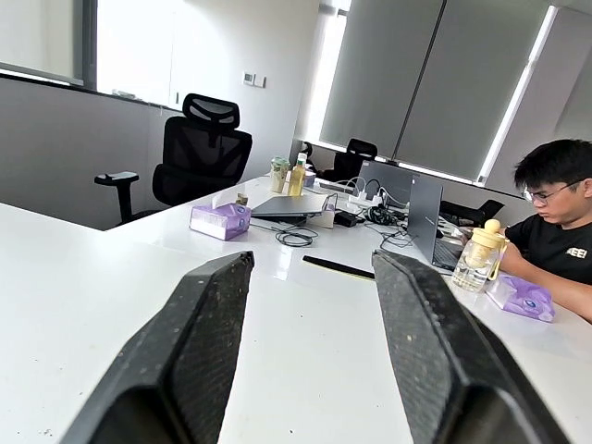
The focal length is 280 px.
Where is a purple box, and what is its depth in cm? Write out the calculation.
Location: (223, 222)
Edges: (190, 222), (249, 222)
Apparent size = 249 - 190 = 59 px
Physical size ≈ 13.7 cm
Depth = focal length × physical size / apparent size = 280 × 13.7 / 59 = 65.0 cm
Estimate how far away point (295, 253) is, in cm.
67.2
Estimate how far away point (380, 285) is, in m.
0.093
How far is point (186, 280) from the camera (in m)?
0.073
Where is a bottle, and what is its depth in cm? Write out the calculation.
Location: (477, 265)
Edges: (468, 289), (497, 221)
Apparent size = √((497 - 468)² + (289 - 221)²) = 74 px
Physical size ≈ 18.4 cm
Depth = focal length × physical size / apparent size = 280 × 18.4 / 74 = 69.6 cm
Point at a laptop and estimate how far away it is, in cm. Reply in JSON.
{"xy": [420, 203], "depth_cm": 96.7}
